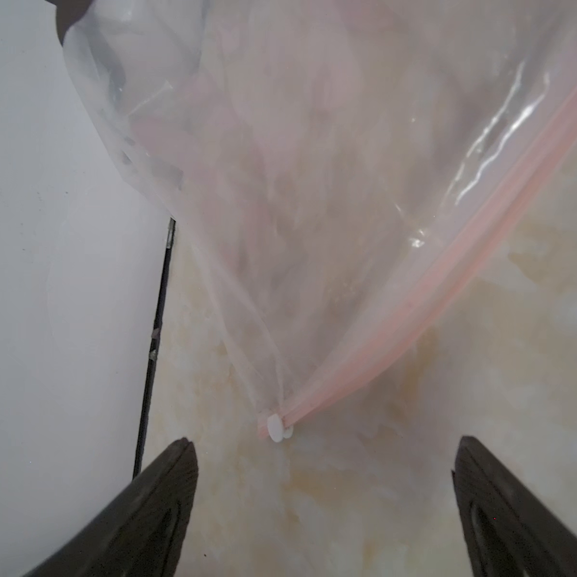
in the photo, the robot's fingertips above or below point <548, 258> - below
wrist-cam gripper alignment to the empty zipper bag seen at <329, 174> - right: 1 cm and up: 6 cm
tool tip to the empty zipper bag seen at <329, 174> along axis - 11 cm
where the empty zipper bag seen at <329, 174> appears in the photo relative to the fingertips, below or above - above
